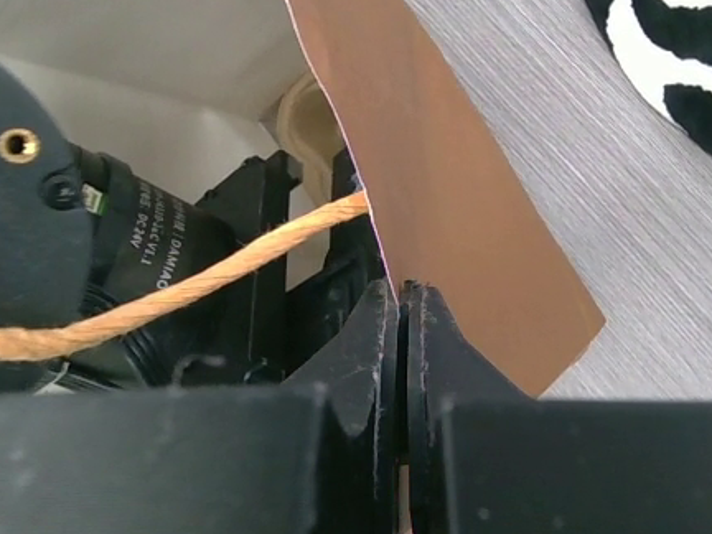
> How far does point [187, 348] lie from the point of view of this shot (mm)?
170
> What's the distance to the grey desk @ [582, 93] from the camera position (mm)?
416
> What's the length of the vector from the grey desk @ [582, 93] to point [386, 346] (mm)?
370
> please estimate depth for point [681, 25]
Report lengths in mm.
388
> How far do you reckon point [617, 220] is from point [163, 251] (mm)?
321
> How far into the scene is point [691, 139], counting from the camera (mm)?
406
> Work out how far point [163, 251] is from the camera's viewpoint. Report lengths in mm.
167
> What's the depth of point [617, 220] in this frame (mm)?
403
